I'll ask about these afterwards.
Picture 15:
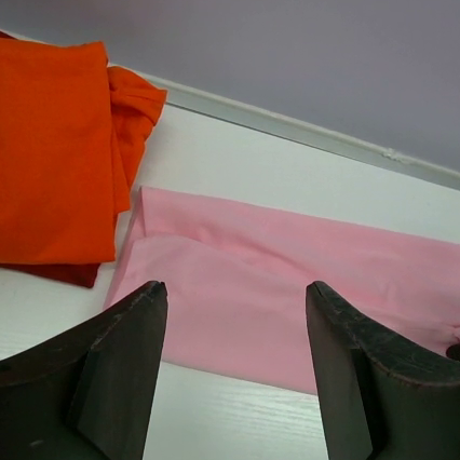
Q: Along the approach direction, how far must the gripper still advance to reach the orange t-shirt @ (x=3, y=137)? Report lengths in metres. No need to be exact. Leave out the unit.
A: 0.21
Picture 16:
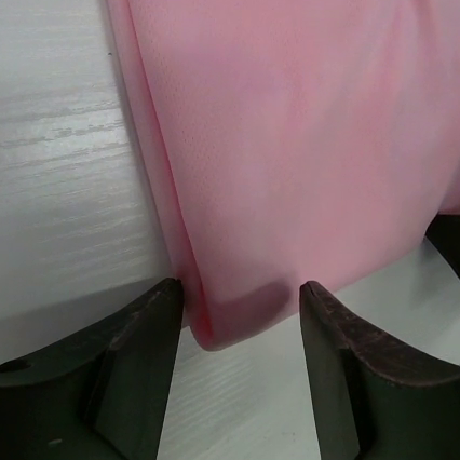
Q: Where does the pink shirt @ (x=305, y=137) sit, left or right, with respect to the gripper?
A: right
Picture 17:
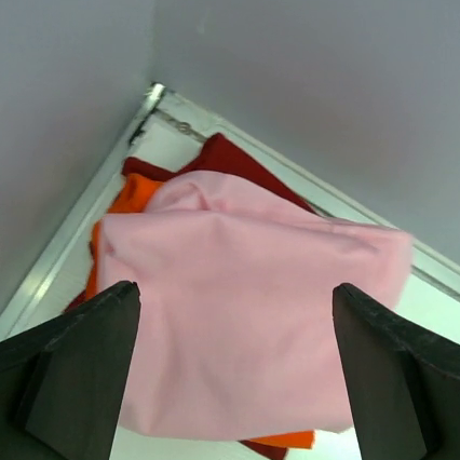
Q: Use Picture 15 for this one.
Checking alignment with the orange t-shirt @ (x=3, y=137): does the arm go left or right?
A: left
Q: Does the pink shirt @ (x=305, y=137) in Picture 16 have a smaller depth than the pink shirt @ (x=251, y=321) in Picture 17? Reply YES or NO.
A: YES
